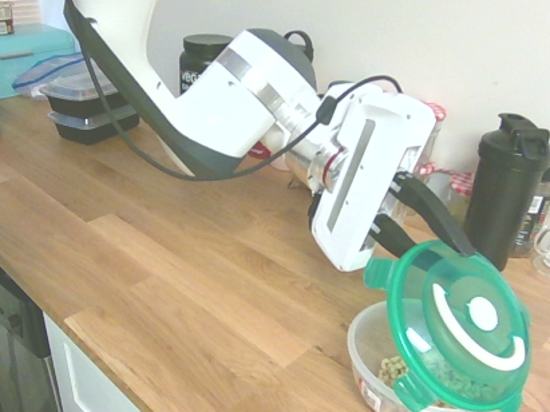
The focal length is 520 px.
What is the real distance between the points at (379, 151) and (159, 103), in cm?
21.8
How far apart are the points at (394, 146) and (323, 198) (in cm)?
11.7
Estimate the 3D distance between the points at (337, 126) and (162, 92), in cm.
18.3
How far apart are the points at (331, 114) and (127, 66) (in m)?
0.21
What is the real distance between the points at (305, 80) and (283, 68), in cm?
4.0
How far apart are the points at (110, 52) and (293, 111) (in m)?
0.23
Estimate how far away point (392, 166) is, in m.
0.51
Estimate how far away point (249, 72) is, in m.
0.53
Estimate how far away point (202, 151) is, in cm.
54.6
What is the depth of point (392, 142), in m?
0.50
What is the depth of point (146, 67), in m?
0.47
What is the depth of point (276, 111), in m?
0.56
